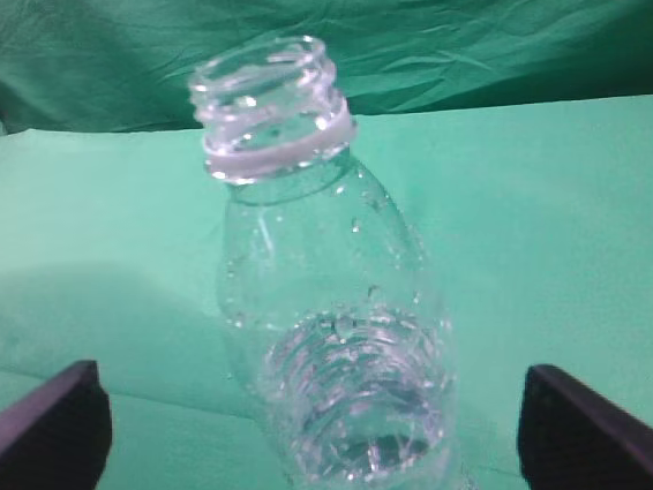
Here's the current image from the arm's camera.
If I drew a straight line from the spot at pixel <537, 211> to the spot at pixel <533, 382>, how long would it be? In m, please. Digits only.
0.294
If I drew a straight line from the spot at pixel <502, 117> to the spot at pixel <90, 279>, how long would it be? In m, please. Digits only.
0.377
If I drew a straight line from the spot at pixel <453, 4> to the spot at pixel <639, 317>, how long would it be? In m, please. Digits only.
0.325
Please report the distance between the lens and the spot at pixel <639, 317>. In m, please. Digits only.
0.286
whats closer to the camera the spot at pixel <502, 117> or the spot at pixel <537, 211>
spot at pixel <537, 211>
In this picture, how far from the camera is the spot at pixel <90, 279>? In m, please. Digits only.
0.410
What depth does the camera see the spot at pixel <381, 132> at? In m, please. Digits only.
0.565
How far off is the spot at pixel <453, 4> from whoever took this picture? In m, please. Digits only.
0.494
